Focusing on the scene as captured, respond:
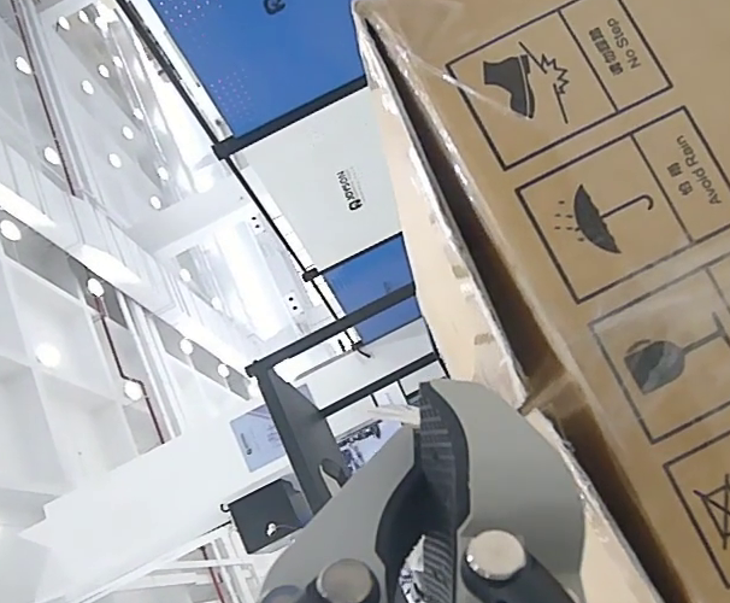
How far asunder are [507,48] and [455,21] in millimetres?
15

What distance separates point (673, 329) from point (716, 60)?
72 mm

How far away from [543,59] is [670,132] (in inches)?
1.46

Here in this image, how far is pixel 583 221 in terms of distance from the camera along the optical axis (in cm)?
14.1

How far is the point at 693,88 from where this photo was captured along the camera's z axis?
14.4 centimetres

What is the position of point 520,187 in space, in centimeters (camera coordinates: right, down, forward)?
(3.8, -2.7, 14.6)

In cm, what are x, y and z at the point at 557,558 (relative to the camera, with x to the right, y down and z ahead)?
(3.0, 4.2, 8.7)

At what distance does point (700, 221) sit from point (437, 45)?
81 millimetres

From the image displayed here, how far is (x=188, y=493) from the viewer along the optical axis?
3.45 m

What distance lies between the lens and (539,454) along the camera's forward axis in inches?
3.82

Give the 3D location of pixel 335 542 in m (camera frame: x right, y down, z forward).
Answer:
(-0.006, 0.040, 0.092)

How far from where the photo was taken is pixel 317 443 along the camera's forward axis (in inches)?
41.19

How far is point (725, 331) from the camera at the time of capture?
0.13 metres

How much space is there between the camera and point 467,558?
80mm

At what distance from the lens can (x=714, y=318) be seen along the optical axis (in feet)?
0.43

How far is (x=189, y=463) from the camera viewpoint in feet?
11.53
